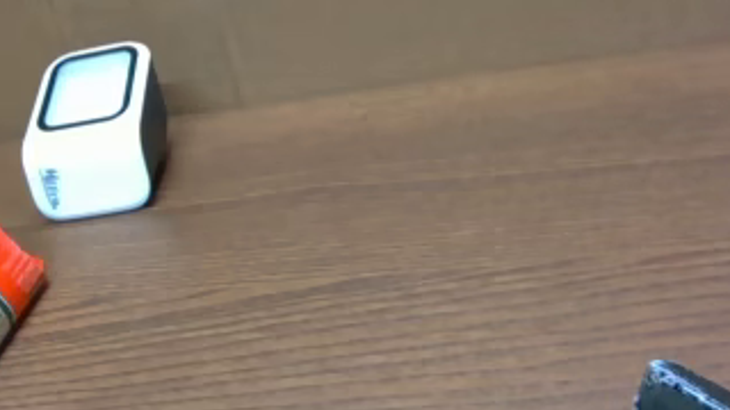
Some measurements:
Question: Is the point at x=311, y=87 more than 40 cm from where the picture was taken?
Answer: Yes.

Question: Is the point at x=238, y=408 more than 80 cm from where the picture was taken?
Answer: No.

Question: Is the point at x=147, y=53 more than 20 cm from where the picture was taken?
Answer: Yes.

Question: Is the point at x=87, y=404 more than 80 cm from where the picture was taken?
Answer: No.

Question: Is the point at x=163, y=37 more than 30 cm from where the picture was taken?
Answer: Yes.

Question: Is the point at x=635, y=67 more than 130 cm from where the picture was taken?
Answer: No.

